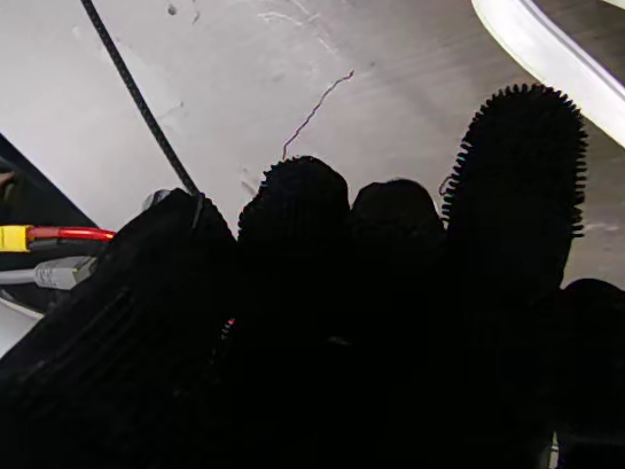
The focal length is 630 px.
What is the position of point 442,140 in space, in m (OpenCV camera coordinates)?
(0.064, -0.048, 0.319)

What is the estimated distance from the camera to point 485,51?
0.257m

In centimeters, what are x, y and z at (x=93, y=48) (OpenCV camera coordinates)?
(-15.9, -13.5, 43.6)

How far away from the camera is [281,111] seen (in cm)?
38.6

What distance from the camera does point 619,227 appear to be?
0.967 ft

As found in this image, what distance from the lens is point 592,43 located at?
226 millimetres

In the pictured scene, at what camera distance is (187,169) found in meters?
0.539

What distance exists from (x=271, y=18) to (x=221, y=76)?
0.275 feet

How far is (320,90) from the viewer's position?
34.6cm

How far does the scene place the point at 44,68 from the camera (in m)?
0.503

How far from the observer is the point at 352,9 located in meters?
0.284

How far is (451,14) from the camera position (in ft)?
0.833

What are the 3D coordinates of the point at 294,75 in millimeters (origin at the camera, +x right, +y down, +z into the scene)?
(-11, -90, 349)
